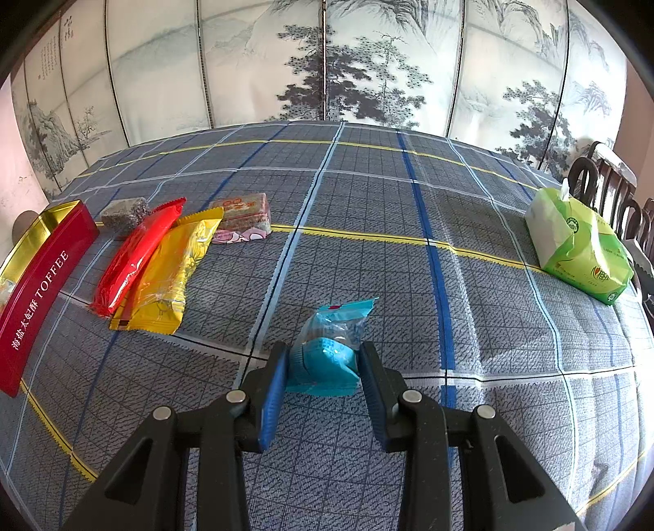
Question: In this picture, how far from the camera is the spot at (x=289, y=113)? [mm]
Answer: 785mm

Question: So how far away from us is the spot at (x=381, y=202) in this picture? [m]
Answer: 0.221m

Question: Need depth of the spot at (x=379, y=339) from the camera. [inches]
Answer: 5.2in

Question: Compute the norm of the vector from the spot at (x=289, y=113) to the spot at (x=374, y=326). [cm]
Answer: 93.9cm

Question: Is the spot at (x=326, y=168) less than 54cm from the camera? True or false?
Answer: True

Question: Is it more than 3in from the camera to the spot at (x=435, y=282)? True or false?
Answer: True

